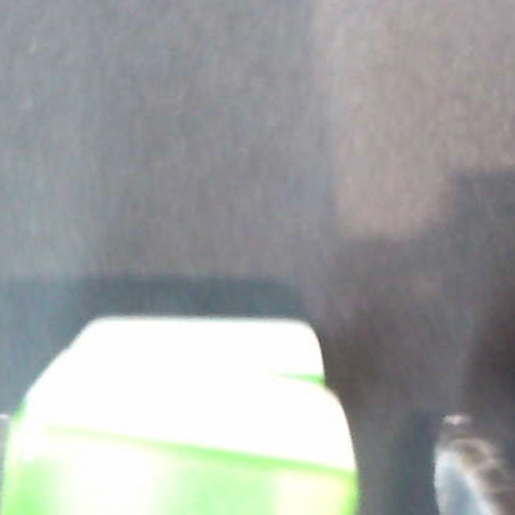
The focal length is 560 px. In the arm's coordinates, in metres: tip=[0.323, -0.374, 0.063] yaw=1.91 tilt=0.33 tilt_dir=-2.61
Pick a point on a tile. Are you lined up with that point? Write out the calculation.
Tile: at (181, 428)
Going straight down, the gripper lands at: (239, 384)
Gap right in the picture ~ -0.002 m
Gap up in the picture ~ 0.015 m, after correcting for the viewing angle (in raw pixels, the point is below the landing spot)
Picture right, in the arm's axes = (cos(yaw), sin(yaw)) = (cos(1.91), sin(1.91)) = (-0.333, 0.943)
Picture up, in the arm's axes = (-sin(yaw), cos(yaw)) = (-0.943, -0.333)
Move = gap right * picture right + gap up * picture up = -0.002 * (-0.333, 0.943) + 0.015 * (-0.943, -0.333) = (-0.013, -0.007) m
Goal = tip + move = (0.323, -0.374) + (-0.013, -0.007) = (0.310, -0.381) m
Length of the move = sqrt((-0.013)**2 + (-0.007)**2) = 0.015 m
Lined up (within 0.02 m)? 0.015 < 0.02, so yes
